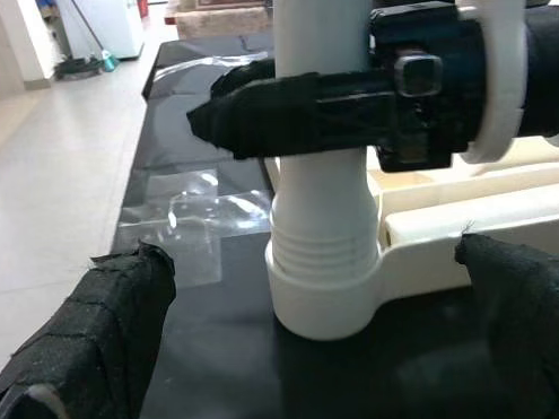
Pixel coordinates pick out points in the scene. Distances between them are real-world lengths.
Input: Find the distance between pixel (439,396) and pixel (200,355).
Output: 10.9 centimeters
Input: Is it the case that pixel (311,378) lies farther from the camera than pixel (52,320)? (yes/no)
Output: Yes
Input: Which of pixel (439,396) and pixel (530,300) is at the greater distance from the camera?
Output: Pixel (439,396)
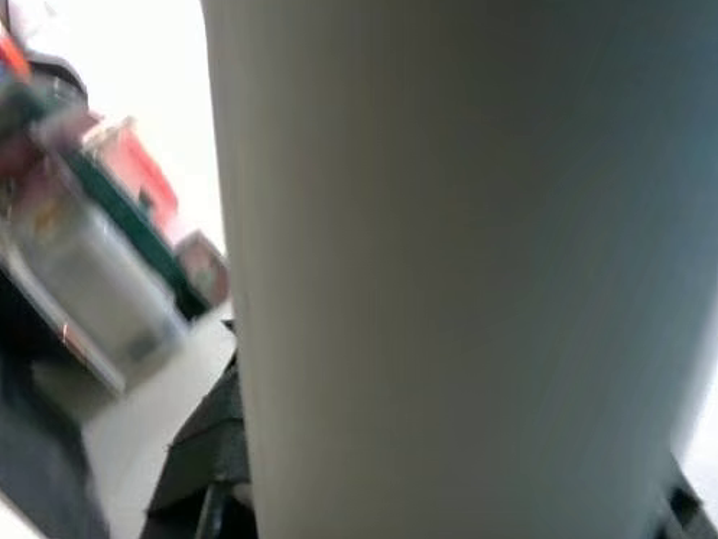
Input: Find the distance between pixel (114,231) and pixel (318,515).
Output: 90.6 centimeters
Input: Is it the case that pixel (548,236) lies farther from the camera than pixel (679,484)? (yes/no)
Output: No
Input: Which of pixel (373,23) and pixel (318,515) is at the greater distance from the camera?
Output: Pixel (318,515)
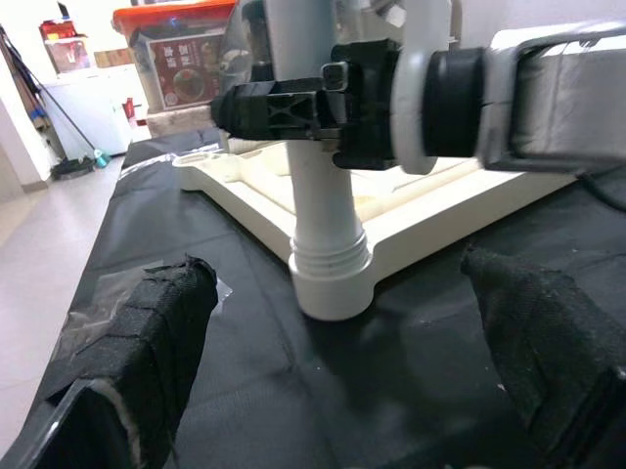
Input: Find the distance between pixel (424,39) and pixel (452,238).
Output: 18.7 centimeters
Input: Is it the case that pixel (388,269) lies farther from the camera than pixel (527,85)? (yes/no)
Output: Yes
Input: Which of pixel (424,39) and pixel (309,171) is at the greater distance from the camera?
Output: Pixel (309,171)
